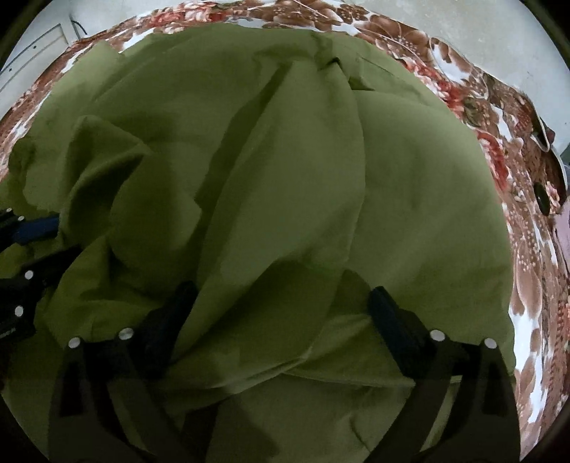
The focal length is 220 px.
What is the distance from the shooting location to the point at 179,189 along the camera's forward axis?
4.31 inches

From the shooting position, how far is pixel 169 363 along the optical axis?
72 mm

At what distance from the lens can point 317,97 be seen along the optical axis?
135 mm

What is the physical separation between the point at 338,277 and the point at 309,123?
0.092 metres

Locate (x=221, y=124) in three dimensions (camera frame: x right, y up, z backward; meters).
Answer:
(-0.043, 0.072, -0.133)

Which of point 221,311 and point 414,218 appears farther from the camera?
point 414,218

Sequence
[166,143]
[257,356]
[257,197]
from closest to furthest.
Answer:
[257,356] → [257,197] → [166,143]

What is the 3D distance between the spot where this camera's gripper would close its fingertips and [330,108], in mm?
127

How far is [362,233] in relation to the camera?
124mm

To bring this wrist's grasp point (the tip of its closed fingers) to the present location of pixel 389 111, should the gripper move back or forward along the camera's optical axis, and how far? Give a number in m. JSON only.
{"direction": "forward", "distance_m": 0.041}

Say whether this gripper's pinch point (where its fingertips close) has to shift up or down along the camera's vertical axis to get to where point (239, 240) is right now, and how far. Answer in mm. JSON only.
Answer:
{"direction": "up", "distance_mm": 32}

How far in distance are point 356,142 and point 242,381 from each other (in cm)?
15.1

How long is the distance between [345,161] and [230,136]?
0.075 meters

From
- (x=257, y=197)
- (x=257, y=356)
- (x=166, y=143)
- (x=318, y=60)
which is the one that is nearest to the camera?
(x=257, y=356)

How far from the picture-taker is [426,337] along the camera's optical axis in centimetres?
6.6

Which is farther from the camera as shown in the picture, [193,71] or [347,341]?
[193,71]

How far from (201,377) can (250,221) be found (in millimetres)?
73

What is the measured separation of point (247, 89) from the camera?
0.455 ft

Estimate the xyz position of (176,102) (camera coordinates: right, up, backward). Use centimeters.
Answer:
(-7.7, 9.2, -12.5)

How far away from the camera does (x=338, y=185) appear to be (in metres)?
0.119

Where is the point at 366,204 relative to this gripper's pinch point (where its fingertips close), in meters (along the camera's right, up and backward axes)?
(0.051, 0.053, -0.003)

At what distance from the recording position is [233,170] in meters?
0.110

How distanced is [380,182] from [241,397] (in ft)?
0.516

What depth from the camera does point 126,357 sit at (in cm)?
5.1

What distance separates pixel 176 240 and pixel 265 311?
0.058m

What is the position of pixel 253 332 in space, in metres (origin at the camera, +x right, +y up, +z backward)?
(-0.013, -0.044, -0.088)
